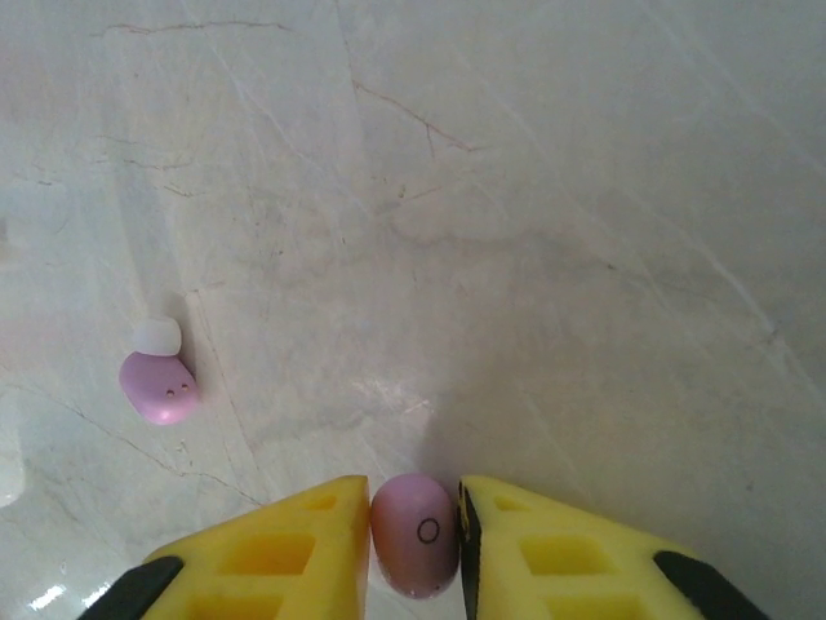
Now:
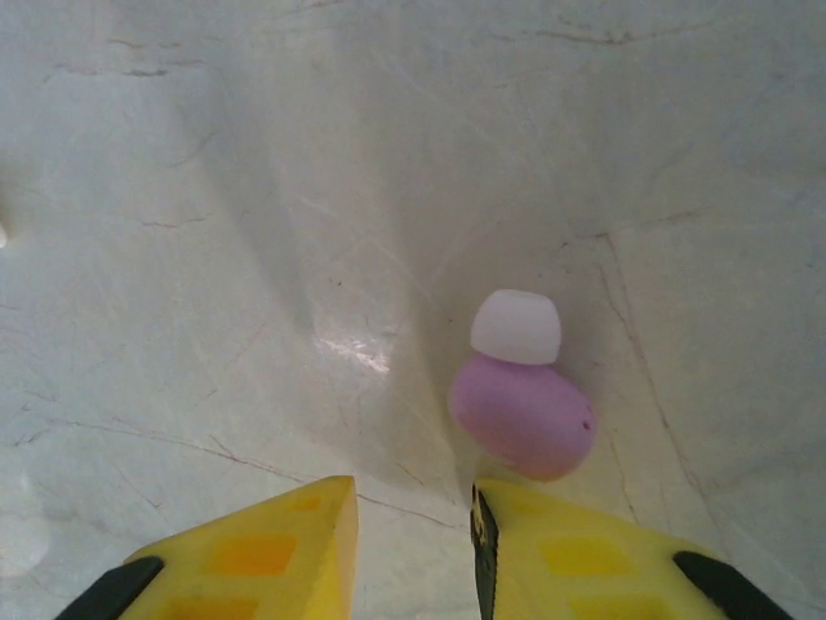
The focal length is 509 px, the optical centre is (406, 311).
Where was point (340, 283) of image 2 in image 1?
[115, 306]
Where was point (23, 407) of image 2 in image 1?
out of view
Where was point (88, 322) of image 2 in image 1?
[24, 319]
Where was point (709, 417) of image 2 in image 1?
[245, 400]
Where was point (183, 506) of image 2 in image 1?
[63, 449]
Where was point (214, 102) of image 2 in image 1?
[68, 202]
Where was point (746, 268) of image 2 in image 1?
[242, 314]
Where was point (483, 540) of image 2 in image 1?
on the gripper
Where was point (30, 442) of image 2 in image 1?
out of view
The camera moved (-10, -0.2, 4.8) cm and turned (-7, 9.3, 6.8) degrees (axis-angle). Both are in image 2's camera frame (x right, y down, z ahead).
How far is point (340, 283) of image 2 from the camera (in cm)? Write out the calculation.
Match in image 1: (115, 306)
Lens distortion: small
Corrected for the turn = (115, 306) rotated by (7, -9.3, -6.8) degrees = (-11, 283)
Disparity in x = -11 - 340 = -351 px
Pixels from centre = -11 - 406 = -417 px
Depth = (focal length * move right - pixels from centre * move ahead) / disparity = (509 * (-10) - (-417) * 4.8) / (-351) = (-5090 - (-2001.6)) / (-351) = -3088.4 / (-351) = 8.8 cm
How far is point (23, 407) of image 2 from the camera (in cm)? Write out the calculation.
Match in image 1: out of view, so can't triangulate
Estimated depth: about 14.5 cm
